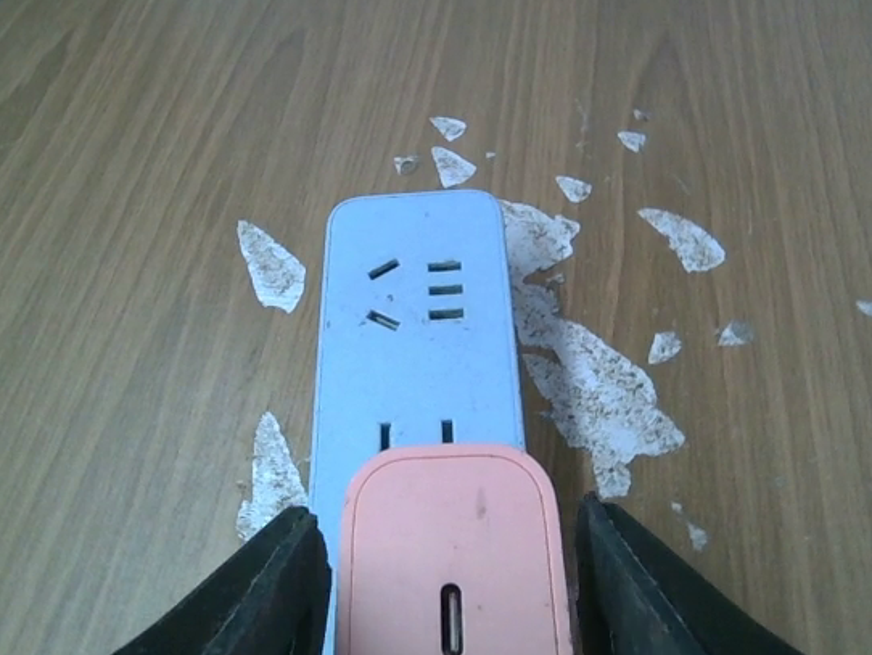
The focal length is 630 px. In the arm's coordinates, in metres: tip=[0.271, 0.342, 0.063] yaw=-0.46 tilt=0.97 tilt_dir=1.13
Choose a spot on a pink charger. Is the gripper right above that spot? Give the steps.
Pink charger: at (452, 602)
Where the gripper would land: (453, 540)
Error right in the picture ≈ 0.001 m
Error up in the picture ≈ -0.011 m
Picture right, in the arm's axes = (cos(yaw), sin(yaw)) = (cos(-0.46), sin(-0.46)) = (0.896, -0.444)
Picture up, in the arm's axes = (-sin(yaw), cos(yaw)) = (0.444, 0.896)
Move = error right · picture right + error up · picture up = 0.001 · (0.896, -0.444) + (-0.011) · (0.444, 0.896) = (-0.004, -0.010) m
Goal = tip + move = (0.271, 0.342) + (-0.004, -0.010) = (0.267, 0.332) m
Length of the move = √((-0.004)² + (-0.010)²) = 0.011 m
Lined up (within 0.02 m)? 0.011 < 0.02, so yes
